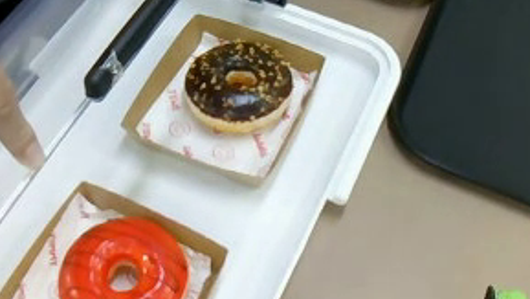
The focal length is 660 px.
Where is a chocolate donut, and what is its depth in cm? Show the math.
Pixel: (239, 83)
Edge pixels: (186, 87), (292, 87)
Apparent size = 292 - 186 = 106 px
Real size: about 9.2 cm
Depth = focal length * real size / apparent size = 660 * 9.2 / 106 = 57.3 cm
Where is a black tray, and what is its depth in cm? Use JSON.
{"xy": [529, 96], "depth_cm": 61.4}
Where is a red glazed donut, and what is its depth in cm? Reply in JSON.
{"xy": [132, 244], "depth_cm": 47.3}
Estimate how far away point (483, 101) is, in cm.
60.8
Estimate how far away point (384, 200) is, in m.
0.543
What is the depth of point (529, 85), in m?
0.622
